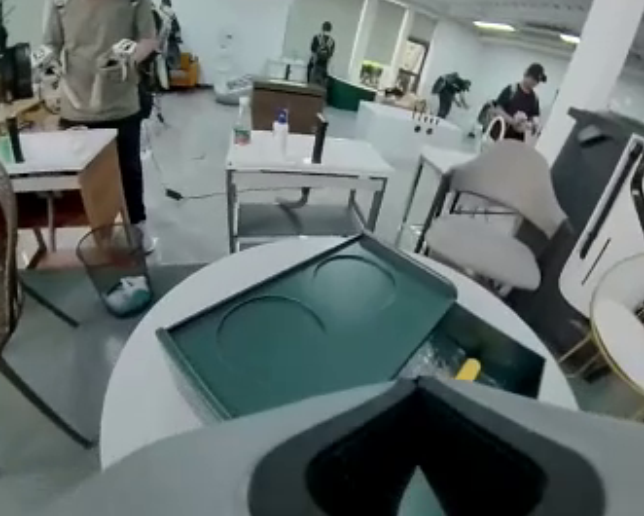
Query: From this vantage point, how far off is the spot at (557, 28)? Report lengths in centimeters.
Result: 285
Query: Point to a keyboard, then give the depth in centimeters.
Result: keyboard not found
Query: Where in the image can you see any box?
Result: (320, 328)
Query: How far would I have to move to get from the spot at (582, 331) to the spot at (598, 123) in a straight line? Report lengths in centimeters.
Result: 95
